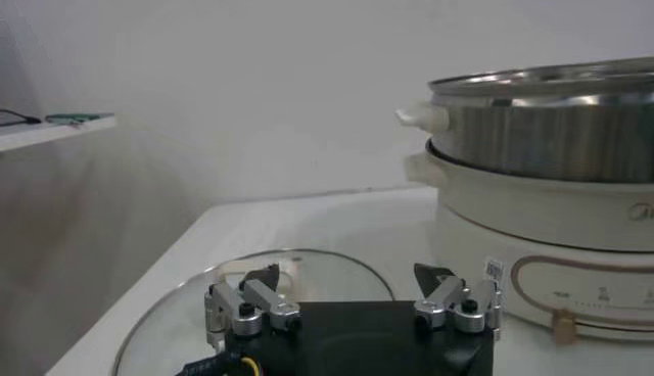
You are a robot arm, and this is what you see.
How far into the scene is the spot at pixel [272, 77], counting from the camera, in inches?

25.0 in

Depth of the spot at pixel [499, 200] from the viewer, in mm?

289 mm

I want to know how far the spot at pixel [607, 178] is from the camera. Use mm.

231 mm

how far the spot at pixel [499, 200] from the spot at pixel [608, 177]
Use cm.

7.7 cm

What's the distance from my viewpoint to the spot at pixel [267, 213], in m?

0.647 m

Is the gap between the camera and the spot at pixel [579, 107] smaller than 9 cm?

No

